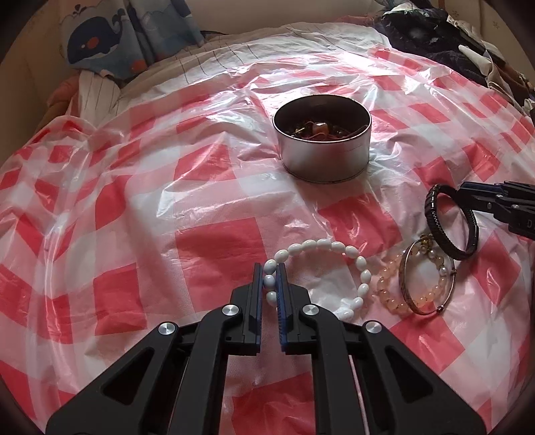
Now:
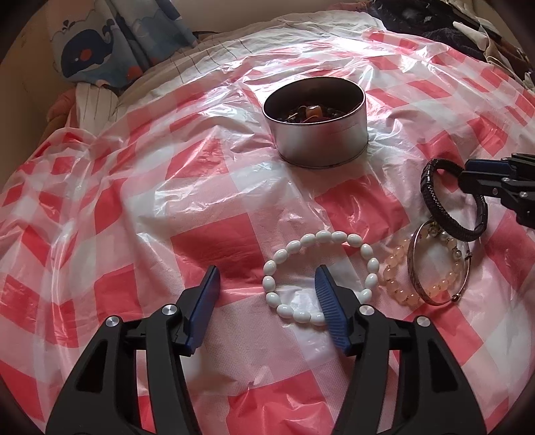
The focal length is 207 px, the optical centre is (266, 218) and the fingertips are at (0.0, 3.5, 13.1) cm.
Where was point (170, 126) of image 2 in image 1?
[176, 127]
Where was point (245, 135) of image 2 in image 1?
[252, 144]
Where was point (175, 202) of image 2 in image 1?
[183, 203]
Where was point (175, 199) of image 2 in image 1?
[183, 201]
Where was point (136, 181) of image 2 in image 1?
[142, 179]
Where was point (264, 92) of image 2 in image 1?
[271, 102]
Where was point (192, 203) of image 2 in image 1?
[200, 205]
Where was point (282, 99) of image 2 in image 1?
[291, 113]
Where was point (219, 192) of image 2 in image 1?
[227, 196]
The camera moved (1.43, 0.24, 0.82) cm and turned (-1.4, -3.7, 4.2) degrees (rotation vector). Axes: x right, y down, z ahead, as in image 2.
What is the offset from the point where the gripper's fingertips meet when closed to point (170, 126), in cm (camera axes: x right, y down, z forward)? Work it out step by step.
In image 1: (176, 127)
Lens distortion: too large to triangulate
Depth by eye: about 22.9 cm
Right of the camera: about -12.5 cm
Down from the camera: about -12.0 cm
Offset = (right, down, depth) - fingertips = (-12.5, -12.0, 22.9) - (0.0, 3.5, 13.1) = (-12.5, -15.5, 9.8) cm
Is that point where the fingertips would close? no
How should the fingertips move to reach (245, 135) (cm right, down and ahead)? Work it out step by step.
In image 1: (252, 144)
Lens distortion: small
With the camera's turn undone = (252, 144) rotated by (1.4, 3.7, -4.2) degrees = (260, 139)
Parallax in x = 260 - 245 = 15 px
Pixels from centre = 260 - 266 = -6 px
Depth = (focal length * move right - pixels from centre * move ahead) / parallax = (207 * 1.43 - (-6) * 0.82) / 15 = (296.01 - (-4.92)) / 15 = 300.93 / 15 = 20.1 cm
Right of the camera: about -2.1 cm
Down from the camera: about -8.6 cm
Offset = (right, down, depth) - fingertips = (-2.1, -8.6, 20.1) - (0.0, 3.5, 13.1) = (-2.1, -12.1, 7.0) cm
Is that point where the fingertips would close? no
